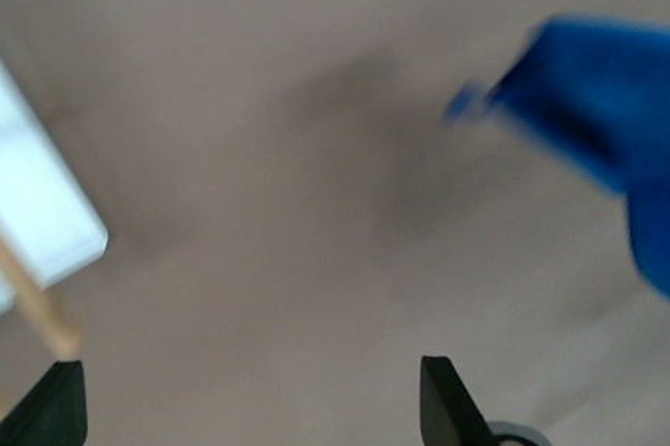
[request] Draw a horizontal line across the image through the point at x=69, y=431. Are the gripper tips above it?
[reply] yes
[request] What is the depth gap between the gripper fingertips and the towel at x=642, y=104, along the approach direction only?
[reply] about 124 mm
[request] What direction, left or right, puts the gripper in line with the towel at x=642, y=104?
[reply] right
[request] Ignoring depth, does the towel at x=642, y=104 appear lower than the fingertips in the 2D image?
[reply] no
